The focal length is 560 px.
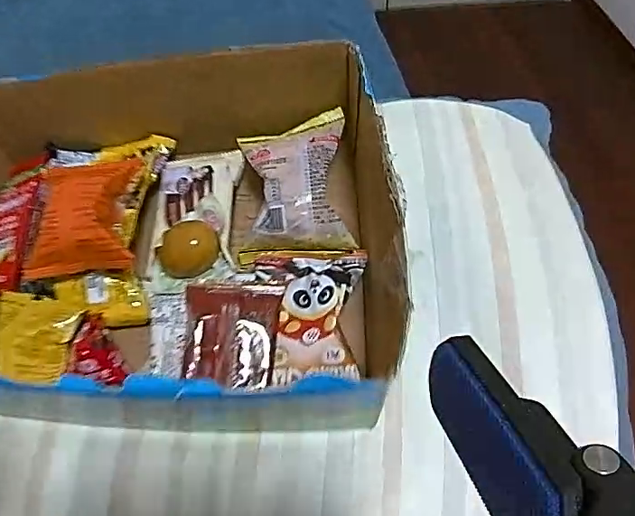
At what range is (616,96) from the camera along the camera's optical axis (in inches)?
63.88

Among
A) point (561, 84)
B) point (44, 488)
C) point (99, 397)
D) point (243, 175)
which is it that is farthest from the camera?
point (561, 84)

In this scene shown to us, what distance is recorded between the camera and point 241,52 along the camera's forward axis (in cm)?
37.5

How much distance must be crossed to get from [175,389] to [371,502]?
5.98 inches

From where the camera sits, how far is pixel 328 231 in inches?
14.97

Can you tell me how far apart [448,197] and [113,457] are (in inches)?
12.09

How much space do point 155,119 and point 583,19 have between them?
6.512 ft

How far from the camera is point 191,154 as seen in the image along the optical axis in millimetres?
452

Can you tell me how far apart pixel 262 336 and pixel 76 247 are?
0.439 feet

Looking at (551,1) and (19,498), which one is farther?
(551,1)

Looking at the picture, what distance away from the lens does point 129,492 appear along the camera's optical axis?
32.9 centimetres

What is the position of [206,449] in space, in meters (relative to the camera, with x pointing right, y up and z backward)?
(-0.067, -0.125, -0.343)

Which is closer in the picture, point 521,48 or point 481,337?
point 481,337

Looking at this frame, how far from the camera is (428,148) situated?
0.454 meters

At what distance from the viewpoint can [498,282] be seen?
1.270 ft

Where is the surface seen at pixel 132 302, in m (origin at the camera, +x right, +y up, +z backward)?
(-0.127, -0.032, -0.373)

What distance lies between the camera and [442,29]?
175.6 cm

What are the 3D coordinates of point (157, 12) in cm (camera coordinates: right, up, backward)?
(-33.9, 53.6, -110.2)

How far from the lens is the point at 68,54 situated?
103.8cm

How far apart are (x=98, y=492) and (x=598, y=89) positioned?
183.3 cm

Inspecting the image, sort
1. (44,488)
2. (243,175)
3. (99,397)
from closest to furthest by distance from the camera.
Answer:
(99,397)
(44,488)
(243,175)

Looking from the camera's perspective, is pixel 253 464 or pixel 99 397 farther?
pixel 253 464

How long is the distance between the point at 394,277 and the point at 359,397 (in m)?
0.068
